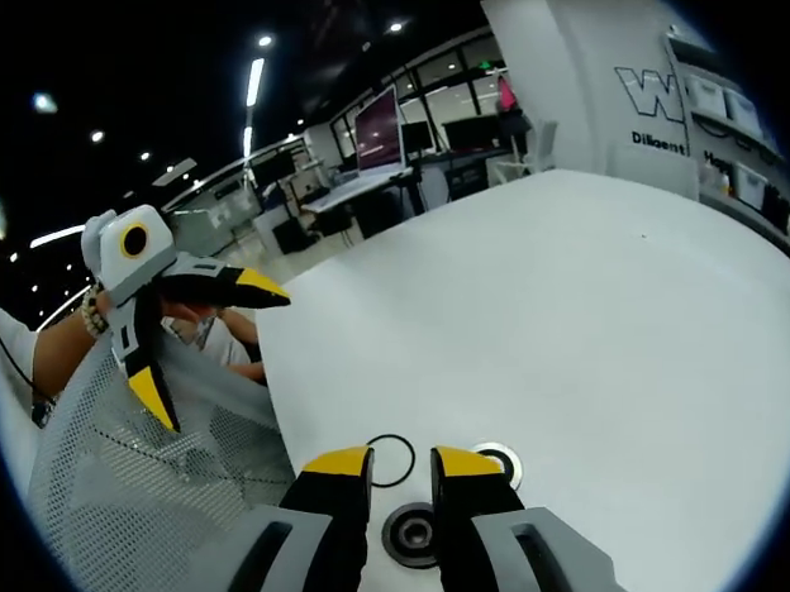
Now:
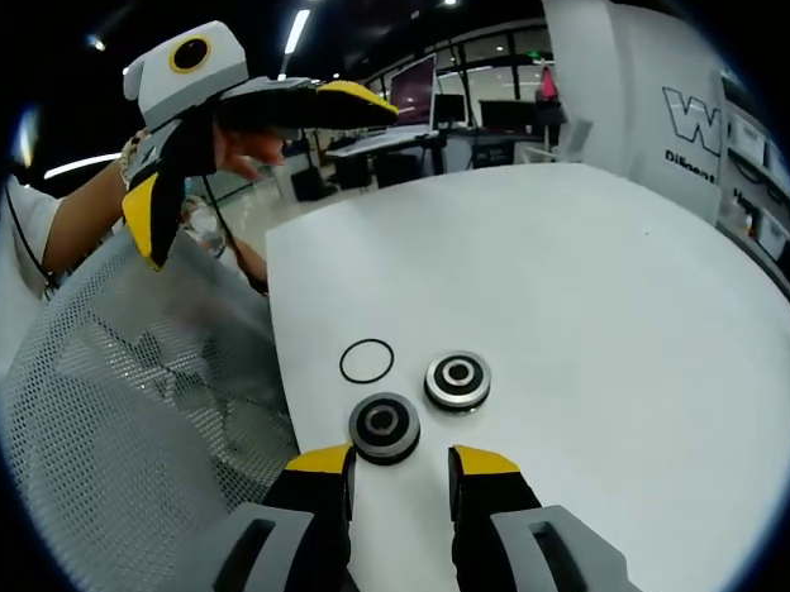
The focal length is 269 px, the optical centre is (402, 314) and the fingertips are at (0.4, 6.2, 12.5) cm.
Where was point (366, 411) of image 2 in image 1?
[398, 525]
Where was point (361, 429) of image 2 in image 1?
[395, 542]
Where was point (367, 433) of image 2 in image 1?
[402, 546]
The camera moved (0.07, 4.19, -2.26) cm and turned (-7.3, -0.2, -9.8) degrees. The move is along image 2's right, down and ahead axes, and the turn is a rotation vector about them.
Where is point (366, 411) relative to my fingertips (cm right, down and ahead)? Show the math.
Match in image 1: (398, 525)
Lens distortion: too large to triangulate
Estimated depth ≈ 15.5 cm
Right of the camera ≈ -2.2 cm
Down from the camera ≈ 6.0 cm
Offset = (right, down, depth) - fingertips = (-2.2, 6.0, 15.5) - (0.4, 6.2, 12.5) = (-2.6, -0.2, 3.0) cm
Between the fingers? no
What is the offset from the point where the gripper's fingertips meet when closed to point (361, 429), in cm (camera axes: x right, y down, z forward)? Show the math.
Match in image 1: (395, 542)
Lens distortion: too large to triangulate
Estimated depth ≈ 14.7 cm
Right of the camera ≈ -2.4 cm
Down from the camera ≈ 6.8 cm
Offset = (right, down, depth) - fingertips = (-2.4, 6.8, 14.7) - (0.4, 6.2, 12.5) = (-2.8, 0.6, 2.2) cm
Between the fingers? no
